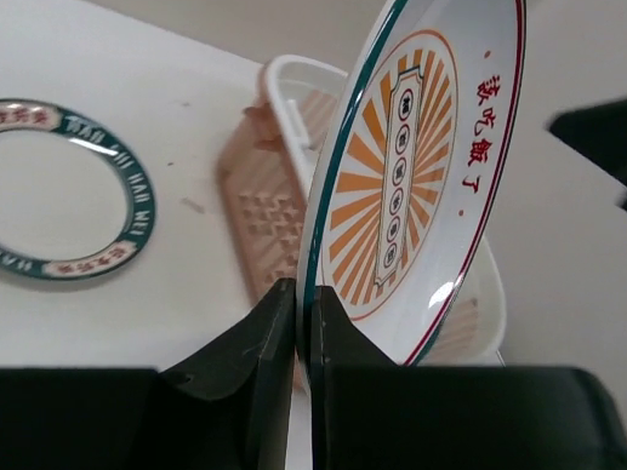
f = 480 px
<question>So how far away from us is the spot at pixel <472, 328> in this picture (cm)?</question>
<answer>59.3cm</answer>
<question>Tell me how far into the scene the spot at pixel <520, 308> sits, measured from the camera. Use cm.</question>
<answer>90.3cm</answer>
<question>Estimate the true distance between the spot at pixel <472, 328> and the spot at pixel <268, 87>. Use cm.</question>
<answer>37.9cm</answer>
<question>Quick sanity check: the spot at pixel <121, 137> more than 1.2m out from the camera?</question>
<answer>No</answer>
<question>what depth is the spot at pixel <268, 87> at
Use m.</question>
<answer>0.501m</answer>
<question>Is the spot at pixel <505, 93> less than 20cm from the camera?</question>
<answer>No</answer>
